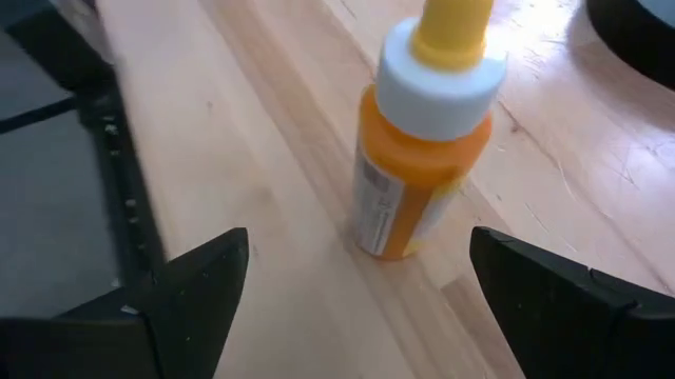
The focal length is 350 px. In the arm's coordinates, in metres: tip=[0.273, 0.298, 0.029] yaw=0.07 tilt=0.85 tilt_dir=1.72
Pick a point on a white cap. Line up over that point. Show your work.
White cap: pixel (432, 100)
Spot straight below the gripper: (369, 275)
Gap right in the image: about 0.014 m
Gap up in the image: about 0.013 m
Image right, in the arm's axes = (cos(yaw), sin(yaw)) = (cos(0.07), sin(0.07)) = (0.998, 0.070)
Image up, in the arm's axes = (-sin(yaw), cos(yaw)) = (-0.070, 0.998)
Move = gap right * image right + gap up * image up = 0.014 * (0.998, 0.070) + 0.013 * (-0.070, 0.998) = (0.013, 0.014) m
Target = tip + move = (0.273, 0.298) + (0.013, 0.014) = (0.286, 0.312) m
Distance to move = sqrt(0.013^2 + 0.014^2) = 0.019 m
Lined up already (within 0.02 m)? 0.019 < 0.02, so yes
